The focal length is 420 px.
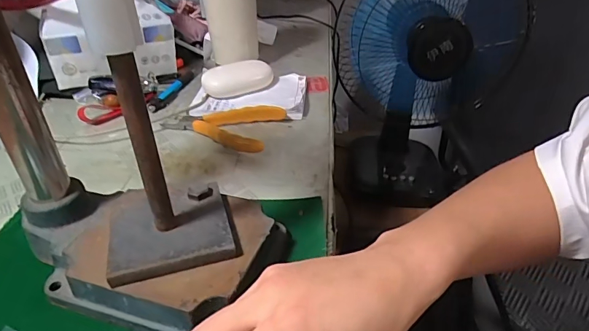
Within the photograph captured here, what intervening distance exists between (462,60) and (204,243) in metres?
0.586

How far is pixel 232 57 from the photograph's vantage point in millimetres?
617

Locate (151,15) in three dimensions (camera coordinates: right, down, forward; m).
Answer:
(-0.187, -0.196, 0.553)

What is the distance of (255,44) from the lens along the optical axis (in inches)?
23.90

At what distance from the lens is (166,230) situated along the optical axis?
292mm

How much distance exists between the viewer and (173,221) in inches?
11.72

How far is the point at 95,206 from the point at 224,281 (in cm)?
13.9

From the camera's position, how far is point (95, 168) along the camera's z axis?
0.437 m

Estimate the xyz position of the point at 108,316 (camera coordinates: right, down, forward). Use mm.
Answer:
(-122, 99, 277)

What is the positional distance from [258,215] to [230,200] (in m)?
0.032

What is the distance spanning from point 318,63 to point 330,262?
47.0 cm

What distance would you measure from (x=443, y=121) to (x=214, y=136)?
519 millimetres

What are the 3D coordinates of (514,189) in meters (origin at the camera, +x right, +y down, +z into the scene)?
(0.164, 0.018, 0.314)

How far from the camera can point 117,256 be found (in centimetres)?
27.4

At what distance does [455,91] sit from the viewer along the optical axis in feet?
2.490

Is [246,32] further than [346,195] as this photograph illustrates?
No

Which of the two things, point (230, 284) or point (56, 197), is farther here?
point (56, 197)

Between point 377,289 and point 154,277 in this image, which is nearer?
point 377,289

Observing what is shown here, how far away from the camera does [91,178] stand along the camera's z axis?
42.3cm

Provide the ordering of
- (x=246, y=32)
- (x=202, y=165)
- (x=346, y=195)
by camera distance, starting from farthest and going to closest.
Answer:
(x=346, y=195), (x=246, y=32), (x=202, y=165)

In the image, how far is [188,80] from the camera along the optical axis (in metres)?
0.611

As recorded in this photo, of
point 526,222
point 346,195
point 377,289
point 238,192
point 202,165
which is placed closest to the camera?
point 377,289
